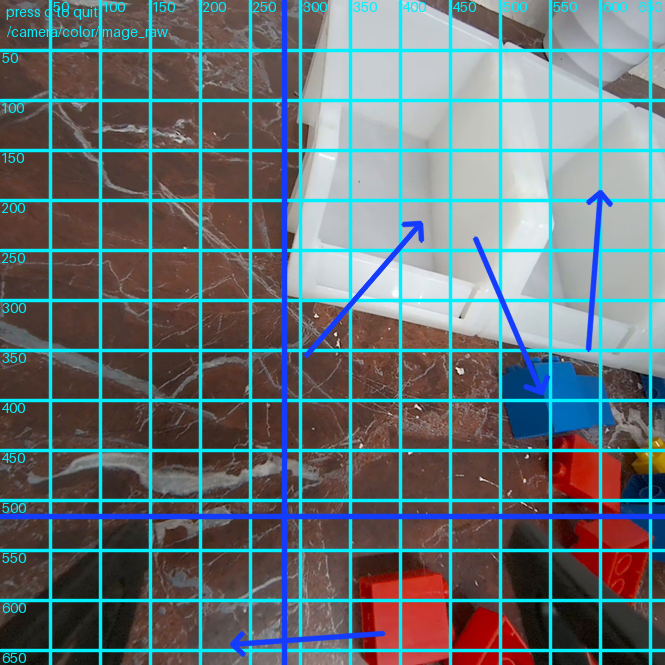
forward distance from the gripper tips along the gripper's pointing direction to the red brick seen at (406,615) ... 4 cm
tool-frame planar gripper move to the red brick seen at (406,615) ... 4 cm to the right, 10 cm down
